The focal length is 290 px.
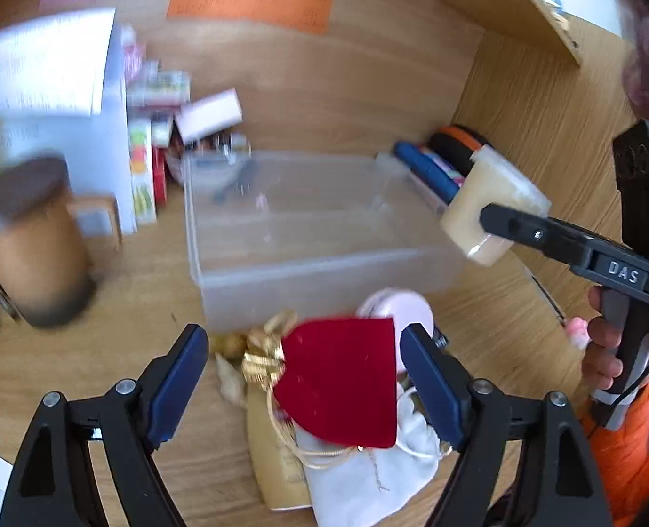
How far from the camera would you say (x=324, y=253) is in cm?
30.2

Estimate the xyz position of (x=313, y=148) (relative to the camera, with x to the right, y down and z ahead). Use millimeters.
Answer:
(-16, -181, 432)

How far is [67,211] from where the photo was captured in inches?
5.10

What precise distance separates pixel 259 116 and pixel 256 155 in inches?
5.14

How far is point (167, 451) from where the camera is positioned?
0.132m

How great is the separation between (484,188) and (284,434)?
186 millimetres

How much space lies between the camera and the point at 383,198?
0.379m

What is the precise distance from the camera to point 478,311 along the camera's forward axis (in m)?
0.303

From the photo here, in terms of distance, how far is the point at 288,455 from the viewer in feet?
0.440

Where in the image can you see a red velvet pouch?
(343, 389)

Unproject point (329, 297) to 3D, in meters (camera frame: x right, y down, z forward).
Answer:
(0.004, 0.026, 0.220)

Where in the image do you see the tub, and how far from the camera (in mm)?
(479, 189), 158 mm

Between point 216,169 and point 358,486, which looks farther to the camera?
point 216,169

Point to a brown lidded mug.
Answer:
[32,239]

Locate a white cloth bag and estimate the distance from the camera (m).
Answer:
(366, 498), 0.119 m

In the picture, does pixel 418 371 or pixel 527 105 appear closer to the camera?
pixel 418 371

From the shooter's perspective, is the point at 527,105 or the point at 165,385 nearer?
the point at 165,385

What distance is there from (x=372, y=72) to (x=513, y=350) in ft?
1.413

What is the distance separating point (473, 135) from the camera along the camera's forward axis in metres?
0.419

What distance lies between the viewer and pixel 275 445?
137mm

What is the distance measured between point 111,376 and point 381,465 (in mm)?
185
